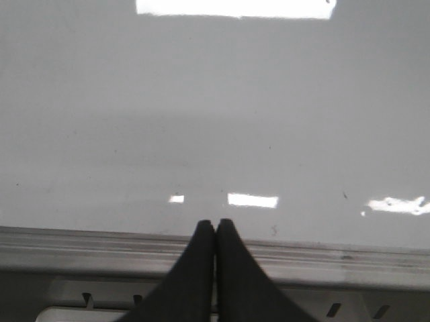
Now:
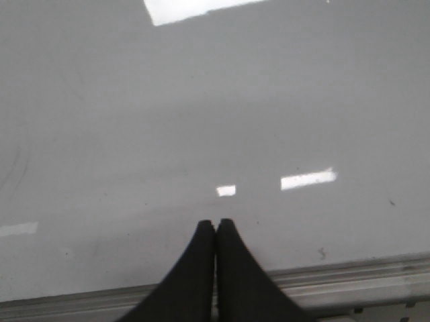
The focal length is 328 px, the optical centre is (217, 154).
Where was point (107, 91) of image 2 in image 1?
[102, 30]
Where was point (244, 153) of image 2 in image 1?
[224, 122]
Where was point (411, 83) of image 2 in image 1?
[382, 95]
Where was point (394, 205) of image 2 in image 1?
[346, 199]
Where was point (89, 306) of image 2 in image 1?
[30, 242]
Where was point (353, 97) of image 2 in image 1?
[332, 95]
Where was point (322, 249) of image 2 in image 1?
[275, 226]
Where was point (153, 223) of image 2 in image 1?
[119, 170]
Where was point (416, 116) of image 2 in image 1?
[380, 124]
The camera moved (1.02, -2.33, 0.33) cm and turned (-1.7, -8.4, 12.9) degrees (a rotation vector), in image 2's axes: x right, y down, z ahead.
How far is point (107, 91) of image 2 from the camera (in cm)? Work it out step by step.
Same point in image 1: (102, 30)
Lens distortion: small
Corrected for the turn = (102, 30) rotated by (1.7, 8.4, -12.9) degrees = (128, 47)
Shift in y = 47 - 91 = -44 px
Pixels from centre = 47 - 154 = -107 px
Depth = (focal length * move down - pixels from centre * move ahead) / shift = (328 * (-2.33) - (-107) * 0.33) / (-44) = (-764.24 - (-35.31)) / (-44) = -728.93 / (-44) = 16.6 cm
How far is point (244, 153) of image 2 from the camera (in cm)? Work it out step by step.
Same point in image 1: (224, 122)
Lens distortion: small
Corrected for the turn = (224, 122) rotated by (1.7, 8.4, -12.9) degrees = (264, 106)
Shift in y = 106 - 153 = -47 px
Pixels from centre = 106 - 154 = -48 px
Depth = (focal length * move down - pixels from centre * move ahead) / shift = (328 * (-2.33) - (-48) * 0.33) / (-47) = (-764.24 - (-15.84)) / (-47) = -748.4 / (-47) = 15.9 cm
